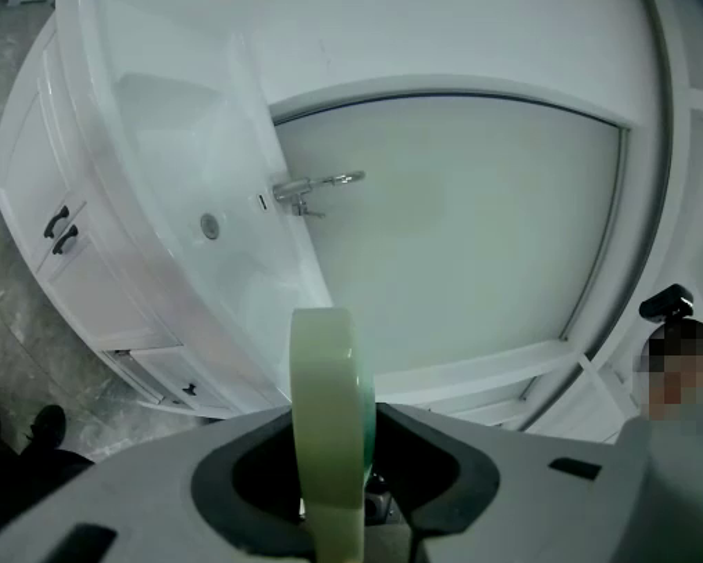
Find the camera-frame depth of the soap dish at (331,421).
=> 6.5 cm
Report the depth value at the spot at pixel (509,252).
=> 89.9 cm
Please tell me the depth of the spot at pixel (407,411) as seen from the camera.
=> 8.7 cm
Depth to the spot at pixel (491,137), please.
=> 65.0 cm
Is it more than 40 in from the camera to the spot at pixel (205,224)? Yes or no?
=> no
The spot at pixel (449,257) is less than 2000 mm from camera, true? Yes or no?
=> yes
